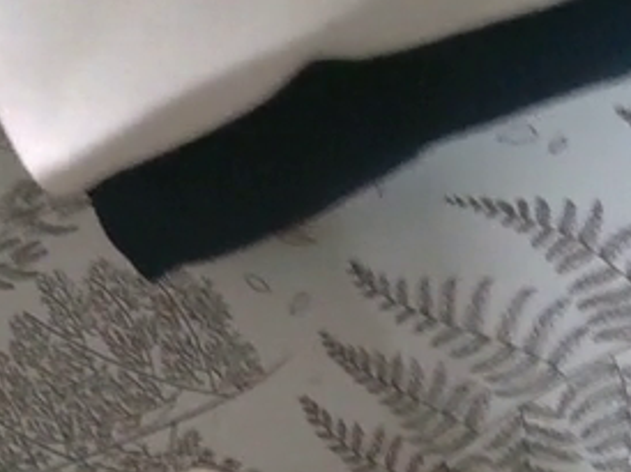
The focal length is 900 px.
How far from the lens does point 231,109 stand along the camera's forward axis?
0.493 ft

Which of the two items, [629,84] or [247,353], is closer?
[629,84]

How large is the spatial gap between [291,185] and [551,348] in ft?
0.263

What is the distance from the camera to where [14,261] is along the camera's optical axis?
255 mm

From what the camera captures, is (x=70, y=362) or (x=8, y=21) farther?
(x=70, y=362)

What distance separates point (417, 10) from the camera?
0.445 feet

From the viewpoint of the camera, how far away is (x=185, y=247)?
0.198 meters

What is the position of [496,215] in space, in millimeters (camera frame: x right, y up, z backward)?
(42, 5, -218)

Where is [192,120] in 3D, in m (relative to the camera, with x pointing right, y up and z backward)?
(-0.021, 0.020, -0.151)

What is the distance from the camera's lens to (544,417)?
0.219m

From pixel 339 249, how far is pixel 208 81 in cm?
9.4

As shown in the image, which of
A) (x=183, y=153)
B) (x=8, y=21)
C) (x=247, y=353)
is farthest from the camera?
(x=247, y=353)

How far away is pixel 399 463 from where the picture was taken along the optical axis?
22.9 cm

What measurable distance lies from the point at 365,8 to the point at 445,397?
0.120 meters

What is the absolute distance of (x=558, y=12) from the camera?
14.9 centimetres

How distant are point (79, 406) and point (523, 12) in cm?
16.9

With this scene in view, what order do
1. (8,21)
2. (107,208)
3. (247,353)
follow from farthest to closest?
(247,353)
(107,208)
(8,21)

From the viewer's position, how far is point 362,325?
0.229 meters

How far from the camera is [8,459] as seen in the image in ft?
0.856

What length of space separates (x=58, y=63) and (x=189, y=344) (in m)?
0.114

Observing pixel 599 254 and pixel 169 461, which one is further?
pixel 169 461

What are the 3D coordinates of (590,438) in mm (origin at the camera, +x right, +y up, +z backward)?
(63, -47, -217)

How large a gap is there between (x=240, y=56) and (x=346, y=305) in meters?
0.104
